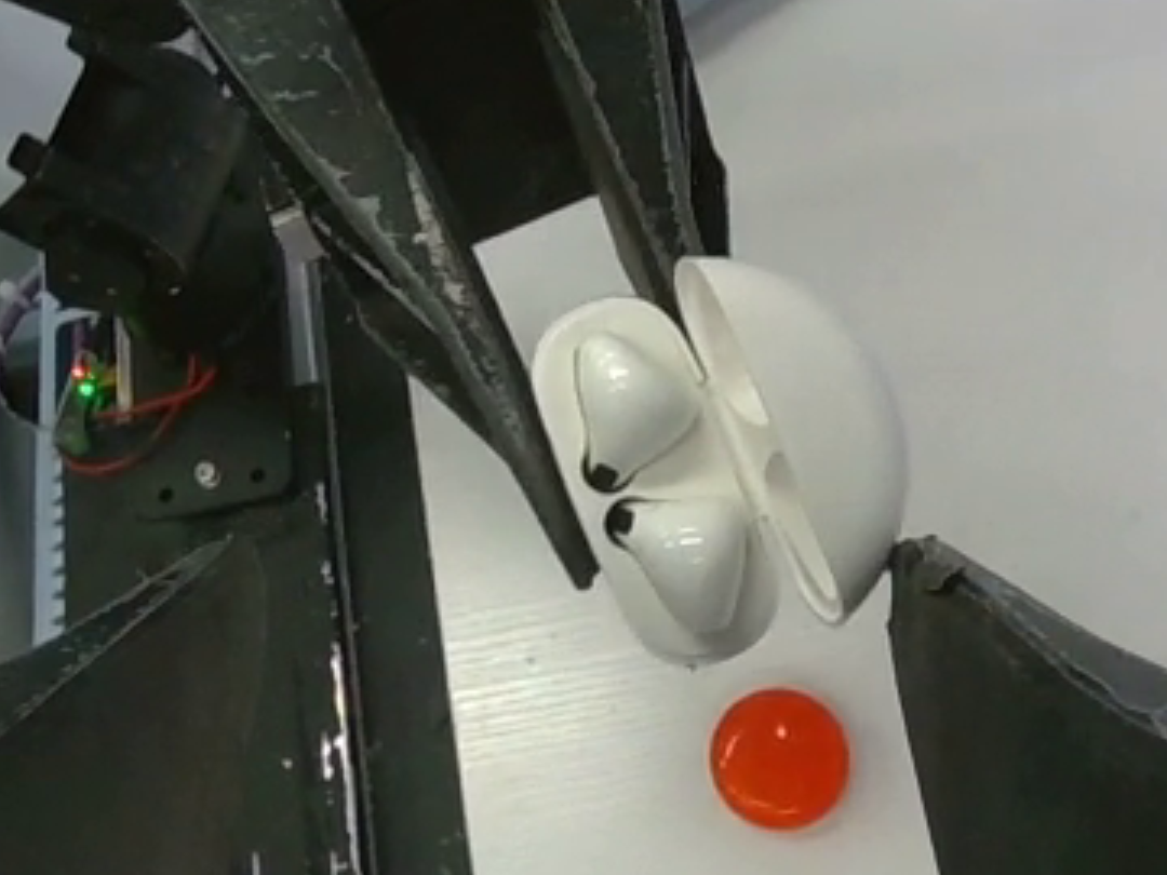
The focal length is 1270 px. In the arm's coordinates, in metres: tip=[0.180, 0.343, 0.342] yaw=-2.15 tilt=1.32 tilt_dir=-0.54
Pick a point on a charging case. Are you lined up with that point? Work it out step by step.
Charging case: pixel (737, 500)
Going straight down, the gripper lands at: (587, 594)
Error right in the image ≈ 0.020 m
Error up in the image ≈ 0.010 m
Image right, in the arm's axes = (cos(yaw), sin(yaw)) = (cos(-2.15), sin(-2.15)) = (-0.547, -0.837)
Image up, in the arm's axes = (-sin(yaw), cos(yaw)) = (0.837, -0.547)
Move = error right * image right + error up * image up = 0.020 * (-0.547, -0.837) + 0.010 * (0.837, -0.547) = (-0.003, -0.022) m
Goal = tip + move = (0.180, 0.343) + (-0.003, -0.022) = (0.177, 0.321) m
Distance to move = sqrt((-0.003)^2 + (-0.022)^2) = 0.022 m
Lined up (within 0.02 m)? 0.022 >= 0.02, so no
